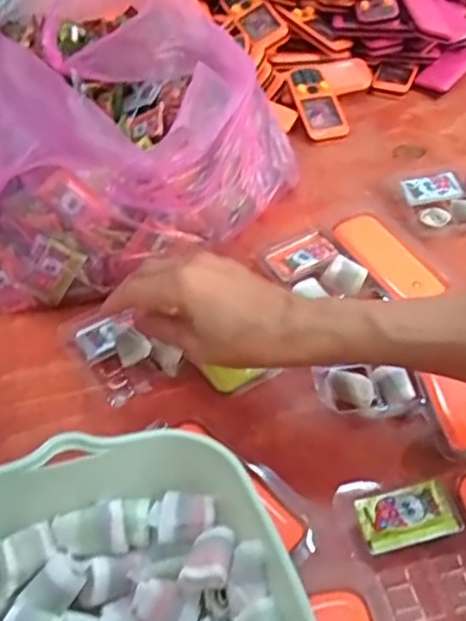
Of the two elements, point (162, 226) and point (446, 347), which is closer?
point (446, 347)

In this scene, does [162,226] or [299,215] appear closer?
[162,226]

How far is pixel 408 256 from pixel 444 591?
0.262 meters

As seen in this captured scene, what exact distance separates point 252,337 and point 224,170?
0.618 feet

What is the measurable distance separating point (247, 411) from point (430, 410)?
124mm

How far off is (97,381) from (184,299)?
5.14 inches

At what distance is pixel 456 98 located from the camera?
0.711 m

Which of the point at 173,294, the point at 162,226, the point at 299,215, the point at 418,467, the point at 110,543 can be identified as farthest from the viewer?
the point at 299,215

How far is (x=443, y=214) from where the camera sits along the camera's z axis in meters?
0.523

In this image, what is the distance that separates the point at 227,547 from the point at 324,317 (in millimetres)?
130

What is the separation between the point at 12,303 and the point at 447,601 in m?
0.373

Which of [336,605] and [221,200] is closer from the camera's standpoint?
[336,605]

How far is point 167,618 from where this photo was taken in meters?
0.293

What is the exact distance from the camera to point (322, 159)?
2.058ft

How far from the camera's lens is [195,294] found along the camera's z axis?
350mm

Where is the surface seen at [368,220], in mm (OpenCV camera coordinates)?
(120, -80, 534)

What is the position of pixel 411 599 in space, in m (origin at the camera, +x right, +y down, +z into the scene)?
(0.099, 0.161, 0.344)

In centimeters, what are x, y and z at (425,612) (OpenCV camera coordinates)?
(10.5, 16.6, 33.9)

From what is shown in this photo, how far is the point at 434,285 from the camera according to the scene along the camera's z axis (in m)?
0.491

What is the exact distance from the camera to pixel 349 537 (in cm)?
36.6

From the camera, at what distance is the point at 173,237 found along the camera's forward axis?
0.464 m

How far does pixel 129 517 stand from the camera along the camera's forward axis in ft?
1.040

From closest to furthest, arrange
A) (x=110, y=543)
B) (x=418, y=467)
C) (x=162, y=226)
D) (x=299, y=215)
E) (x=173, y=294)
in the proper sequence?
(x=110, y=543), (x=173, y=294), (x=418, y=467), (x=162, y=226), (x=299, y=215)
